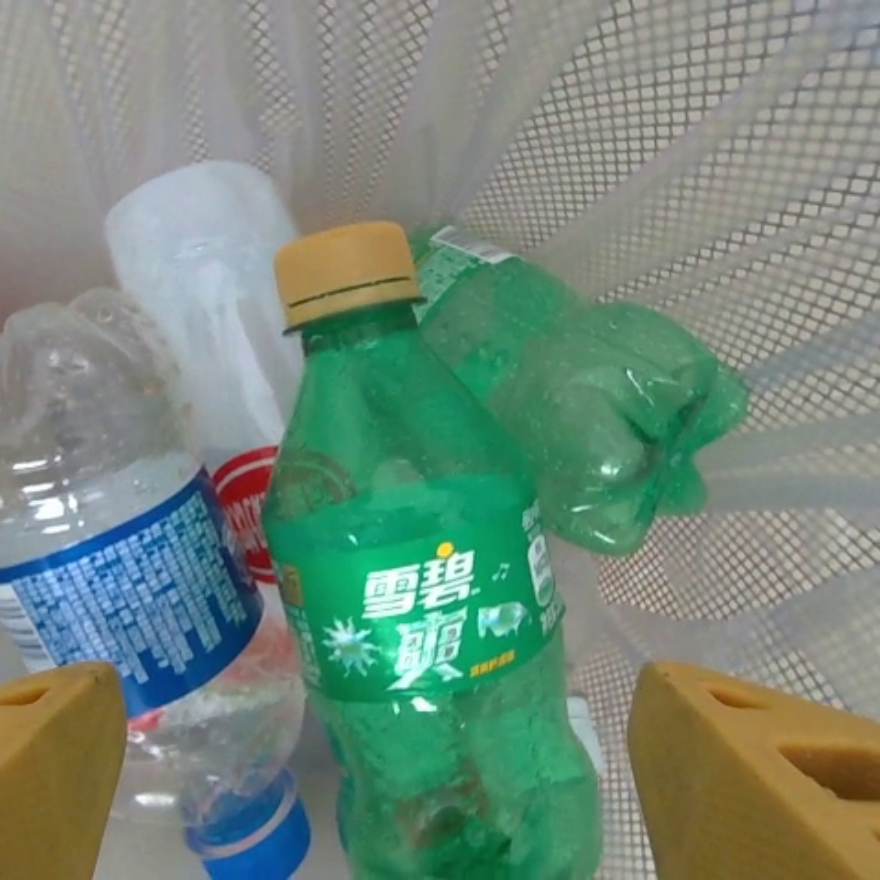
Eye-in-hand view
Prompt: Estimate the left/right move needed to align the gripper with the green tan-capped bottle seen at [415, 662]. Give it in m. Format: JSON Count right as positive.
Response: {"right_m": 0.007}

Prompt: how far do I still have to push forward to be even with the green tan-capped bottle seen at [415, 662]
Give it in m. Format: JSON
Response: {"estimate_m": 0.035}

